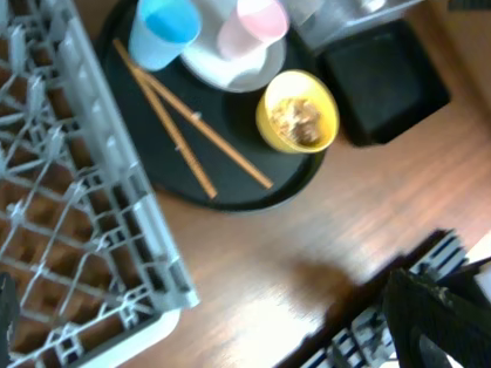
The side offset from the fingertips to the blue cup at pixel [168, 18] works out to 4.4 centimetres left.
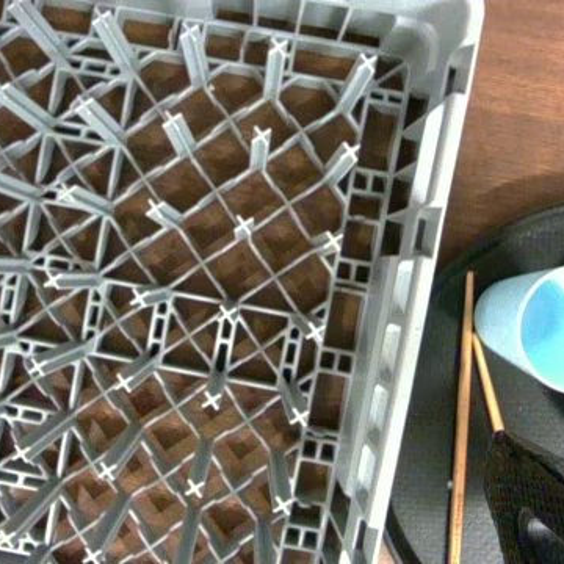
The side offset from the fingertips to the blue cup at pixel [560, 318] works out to 22.2 centimetres right.
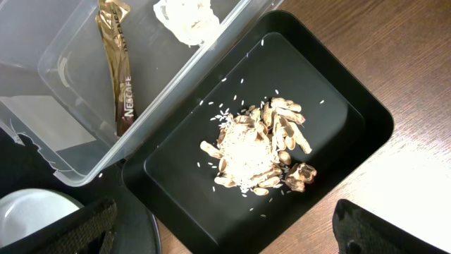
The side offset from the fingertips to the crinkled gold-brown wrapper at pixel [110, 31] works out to 13.8 centimetres left.
